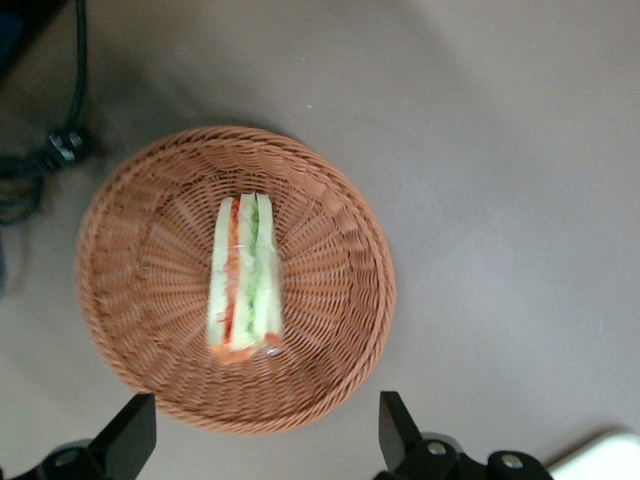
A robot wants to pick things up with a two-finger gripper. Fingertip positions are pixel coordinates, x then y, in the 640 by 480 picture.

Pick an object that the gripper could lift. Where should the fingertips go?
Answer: [[196, 316], [286, 302]]

